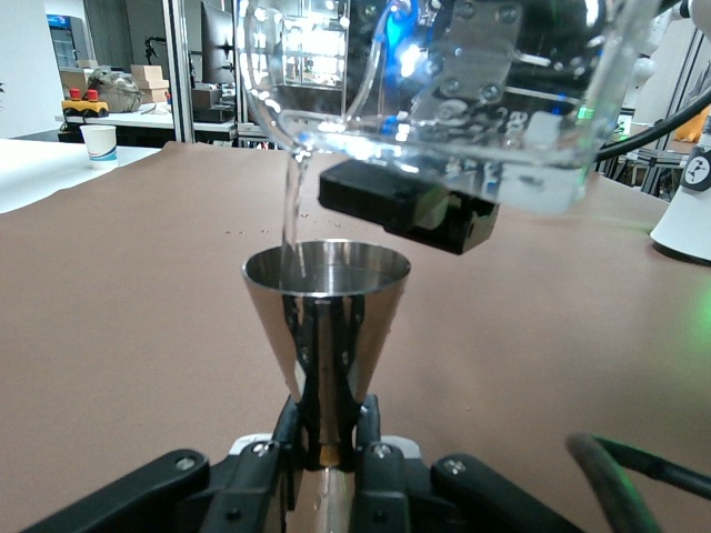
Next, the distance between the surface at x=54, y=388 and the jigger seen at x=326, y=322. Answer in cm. 27.9cm
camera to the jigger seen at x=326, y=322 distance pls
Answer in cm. 10.5cm
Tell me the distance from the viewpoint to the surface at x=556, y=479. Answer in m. 0.249m
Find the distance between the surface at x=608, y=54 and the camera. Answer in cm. 10.8cm
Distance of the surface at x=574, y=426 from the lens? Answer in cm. 28.9cm
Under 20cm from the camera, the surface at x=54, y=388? No
